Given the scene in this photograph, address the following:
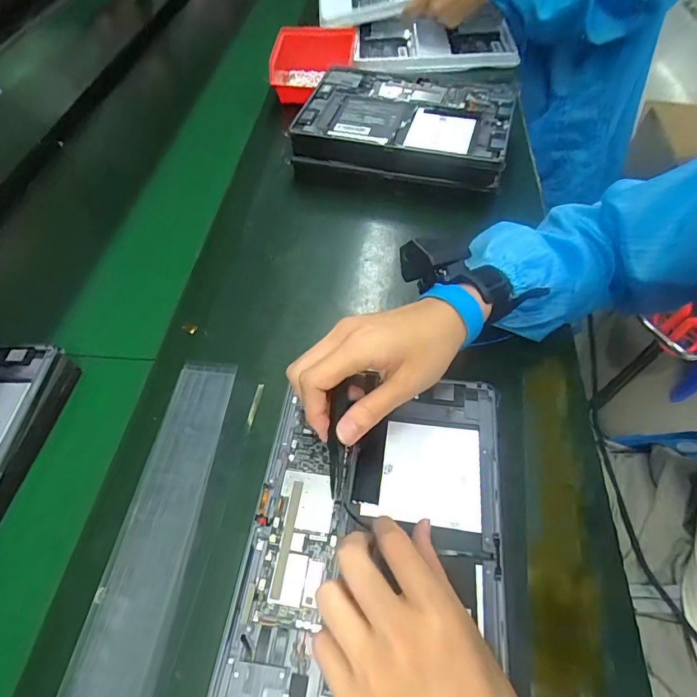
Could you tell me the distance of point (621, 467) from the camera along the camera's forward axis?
17.56 inches

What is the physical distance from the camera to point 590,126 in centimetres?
82.1

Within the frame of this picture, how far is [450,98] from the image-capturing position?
559mm

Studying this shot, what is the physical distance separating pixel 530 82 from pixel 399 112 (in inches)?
14.44

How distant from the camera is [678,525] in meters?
0.379

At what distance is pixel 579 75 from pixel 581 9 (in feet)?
0.348

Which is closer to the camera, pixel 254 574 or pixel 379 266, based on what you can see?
pixel 254 574

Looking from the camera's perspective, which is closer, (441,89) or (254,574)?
(254,574)

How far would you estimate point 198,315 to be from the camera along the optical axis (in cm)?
41.9

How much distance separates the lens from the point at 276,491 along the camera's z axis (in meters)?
0.304

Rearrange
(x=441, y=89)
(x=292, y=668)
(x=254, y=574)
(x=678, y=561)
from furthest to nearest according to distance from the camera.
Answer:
1. (x=441, y=89)
2. (x=678, y=561)
3. (x=254, y=574)
4. (x=292, y=668)

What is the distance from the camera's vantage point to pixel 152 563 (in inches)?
12.03

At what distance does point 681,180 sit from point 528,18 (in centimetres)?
54.8

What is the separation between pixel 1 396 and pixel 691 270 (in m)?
0.576

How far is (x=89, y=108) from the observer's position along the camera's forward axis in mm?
1058

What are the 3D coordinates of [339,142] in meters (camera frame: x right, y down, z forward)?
(-0.011, -0.248, 0.510)

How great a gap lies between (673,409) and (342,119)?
1.033 metres

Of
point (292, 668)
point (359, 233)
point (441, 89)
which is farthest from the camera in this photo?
point (441, 89)

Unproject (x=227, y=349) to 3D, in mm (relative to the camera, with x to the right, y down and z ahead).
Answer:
(-116, 1, 406)

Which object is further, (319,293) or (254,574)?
(319,293)

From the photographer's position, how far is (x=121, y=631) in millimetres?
281

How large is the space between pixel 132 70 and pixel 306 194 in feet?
3.073

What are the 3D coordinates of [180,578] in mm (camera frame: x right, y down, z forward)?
(-120, 164, 302)
